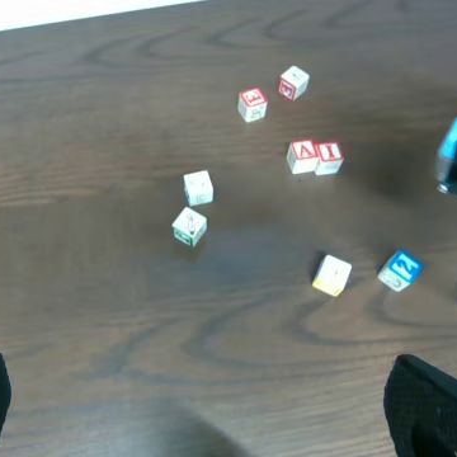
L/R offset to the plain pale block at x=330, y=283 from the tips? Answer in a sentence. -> The left/right gap between the gripper fingers and the plain pale block at x=330, y=283 measures 0.150 meters to the right.
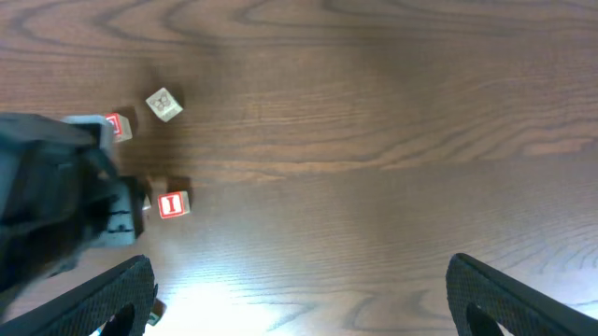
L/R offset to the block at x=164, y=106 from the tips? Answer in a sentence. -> The left/right gap between the gripper fingers and the block at x=164, y=106 measures 0.176 meters to the left.
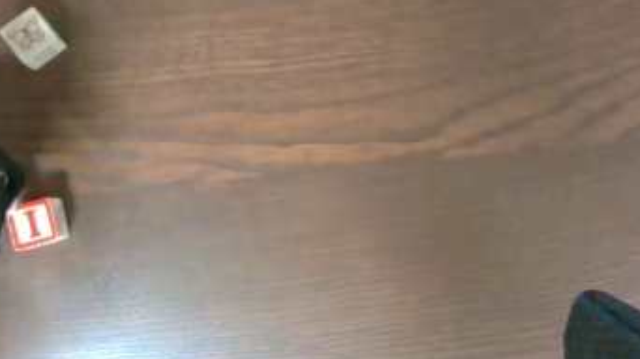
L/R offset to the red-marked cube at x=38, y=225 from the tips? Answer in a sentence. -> The left/right gap between the gripper fingers and the red-marked cube at x=38, y=225 measures 0.156 meters to the left.
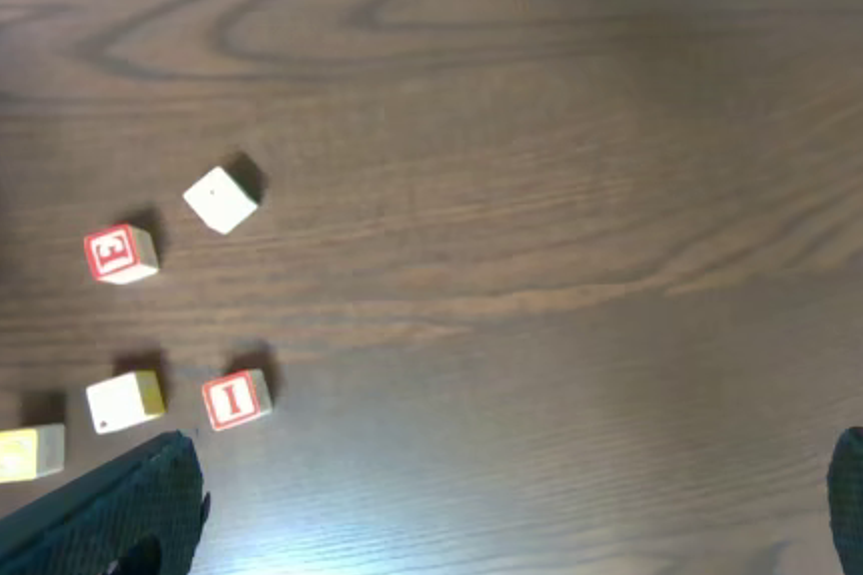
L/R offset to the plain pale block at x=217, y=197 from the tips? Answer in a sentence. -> The left/right gap between the gripper fingers and the plain pale block at x=217, y=197 measures 0.195 meters to the left.
